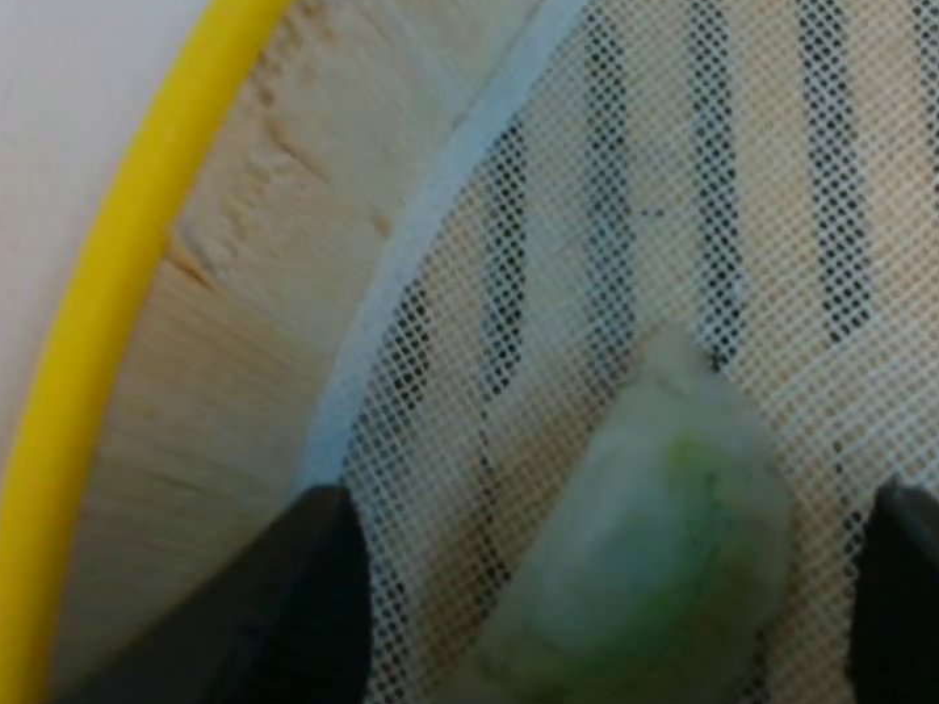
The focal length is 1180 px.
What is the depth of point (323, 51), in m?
0.13
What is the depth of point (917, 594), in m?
0.10
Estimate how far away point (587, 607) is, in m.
0.13
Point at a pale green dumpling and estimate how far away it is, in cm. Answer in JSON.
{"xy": [611, 653], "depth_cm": 12.5}
